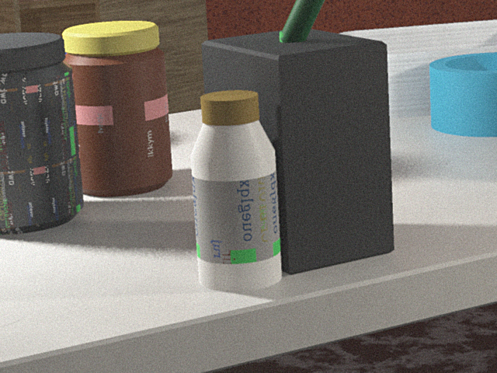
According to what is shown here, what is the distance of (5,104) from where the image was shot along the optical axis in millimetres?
886

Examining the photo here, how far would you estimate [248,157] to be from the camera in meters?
0.758

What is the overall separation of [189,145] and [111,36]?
192 millimetres

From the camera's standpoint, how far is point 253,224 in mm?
766

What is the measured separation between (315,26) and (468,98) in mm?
3100

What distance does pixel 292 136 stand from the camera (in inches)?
30.62

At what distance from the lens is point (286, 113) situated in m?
0.774

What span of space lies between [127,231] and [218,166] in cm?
16.0

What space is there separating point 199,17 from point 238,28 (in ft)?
3.397

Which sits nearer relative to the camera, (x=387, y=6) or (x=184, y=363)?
(x=184, y=363)

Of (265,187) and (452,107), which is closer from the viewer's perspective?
(265,187)

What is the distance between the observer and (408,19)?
425.4 centimetres

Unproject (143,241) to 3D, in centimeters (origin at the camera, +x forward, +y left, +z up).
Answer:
(87.8, 6.2, -3.2)

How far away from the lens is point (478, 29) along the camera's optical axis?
1.337 metres

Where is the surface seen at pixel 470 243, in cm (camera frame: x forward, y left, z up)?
(83.4, -12.5, -3.2)

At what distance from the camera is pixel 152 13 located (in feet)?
9.808

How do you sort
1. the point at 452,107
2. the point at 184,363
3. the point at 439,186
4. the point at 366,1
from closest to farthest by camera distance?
the point at 184,363
the point at 439,186
the point at 452,107
the point at 366,1
